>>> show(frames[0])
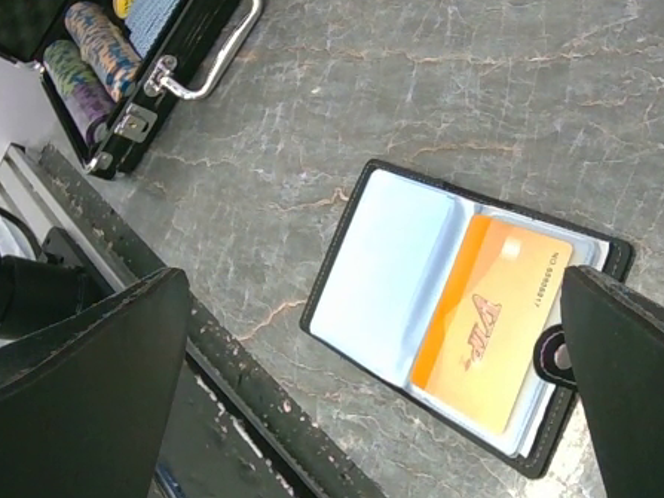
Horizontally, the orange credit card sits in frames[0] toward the right.
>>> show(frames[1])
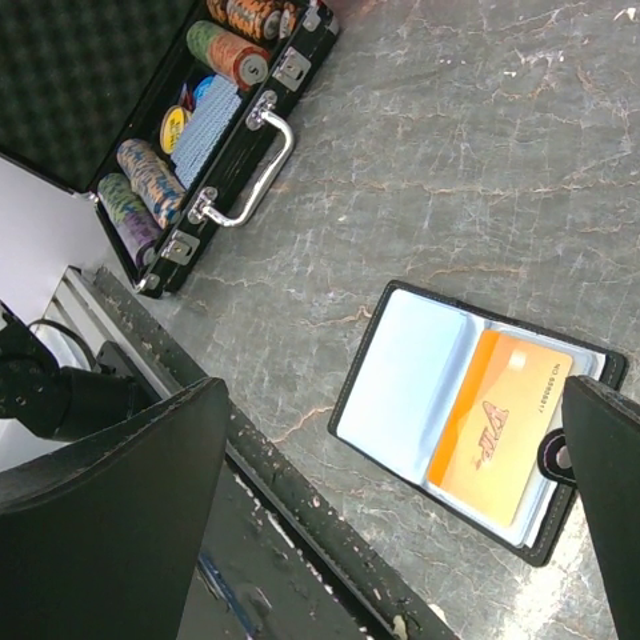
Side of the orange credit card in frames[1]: right.
